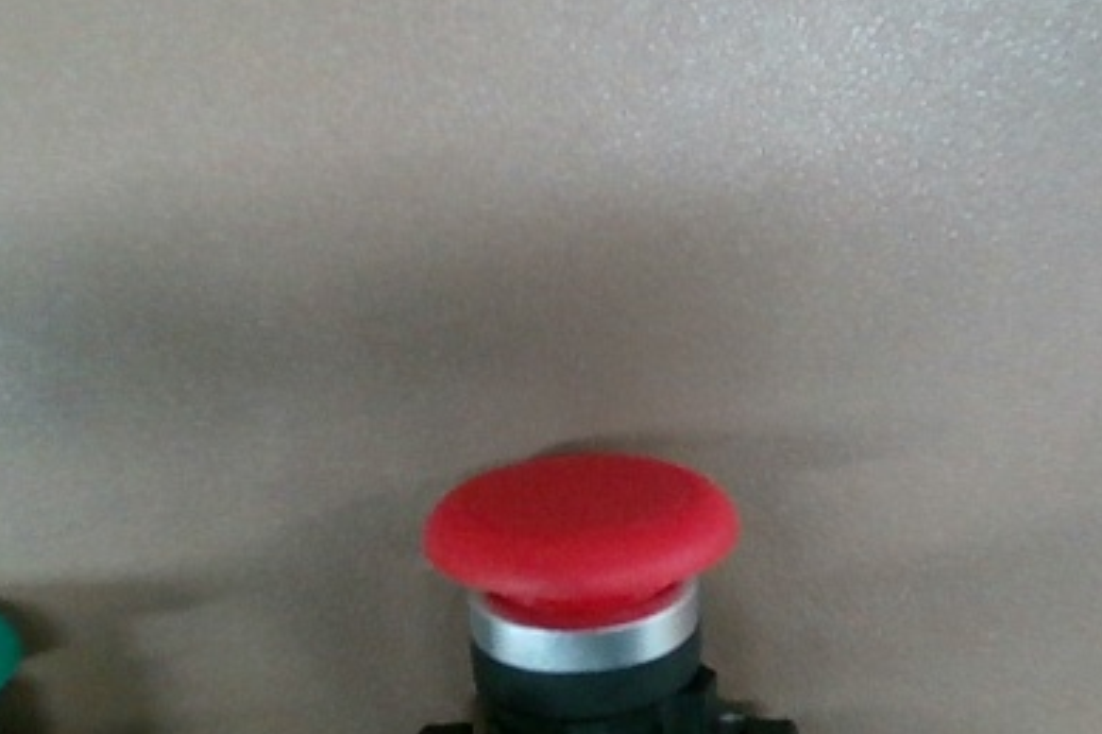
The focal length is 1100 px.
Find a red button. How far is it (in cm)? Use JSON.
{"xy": [573, 539], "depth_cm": 13.3}
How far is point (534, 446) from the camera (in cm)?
15.9
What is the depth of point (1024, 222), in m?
0.154
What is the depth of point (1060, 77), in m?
0.151
